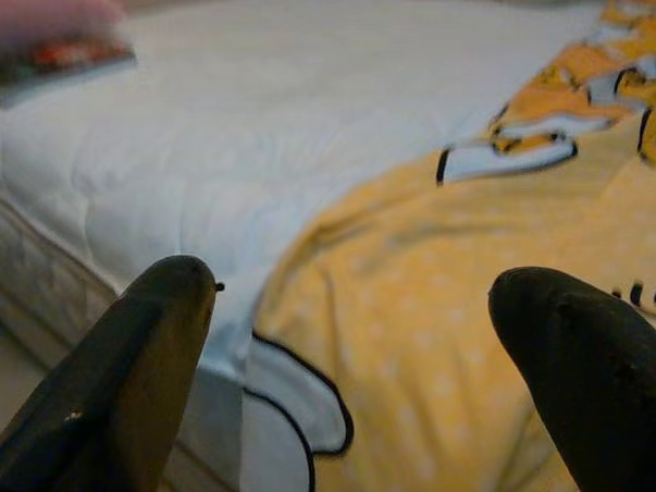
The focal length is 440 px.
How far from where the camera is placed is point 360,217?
335 mm

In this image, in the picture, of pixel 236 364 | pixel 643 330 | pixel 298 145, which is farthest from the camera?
pixel 298 145

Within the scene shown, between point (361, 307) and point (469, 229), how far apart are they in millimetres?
102

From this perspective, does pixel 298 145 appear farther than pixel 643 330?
Yes

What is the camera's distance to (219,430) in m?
0.41

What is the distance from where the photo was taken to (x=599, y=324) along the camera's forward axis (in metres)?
0.07

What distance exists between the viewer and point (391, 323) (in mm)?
281

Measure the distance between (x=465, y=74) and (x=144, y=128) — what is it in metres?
0.45

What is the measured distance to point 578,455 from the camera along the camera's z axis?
0.254 ft

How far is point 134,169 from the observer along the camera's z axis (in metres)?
0.46

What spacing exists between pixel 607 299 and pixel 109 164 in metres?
0.49

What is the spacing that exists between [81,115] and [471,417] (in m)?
0.55

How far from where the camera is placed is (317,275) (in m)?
0.32

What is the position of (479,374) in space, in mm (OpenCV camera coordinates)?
(84, 72, 246)

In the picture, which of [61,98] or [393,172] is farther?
[61,98]

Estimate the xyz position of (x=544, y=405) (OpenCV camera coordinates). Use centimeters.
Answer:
(4.2, 3.1, 8.6)

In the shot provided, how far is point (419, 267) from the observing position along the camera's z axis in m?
0.30

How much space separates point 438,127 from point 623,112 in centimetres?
21.0

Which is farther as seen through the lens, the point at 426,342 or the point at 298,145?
the point at 298,145

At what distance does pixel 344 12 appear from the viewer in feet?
3.08

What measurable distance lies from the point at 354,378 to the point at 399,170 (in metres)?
0.18

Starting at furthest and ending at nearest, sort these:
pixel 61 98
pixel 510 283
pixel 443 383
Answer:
pixel 61 98, pixel 443 383, pixel 510 283

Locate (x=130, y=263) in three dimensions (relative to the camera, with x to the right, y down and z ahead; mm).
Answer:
(-181, 16, 398)
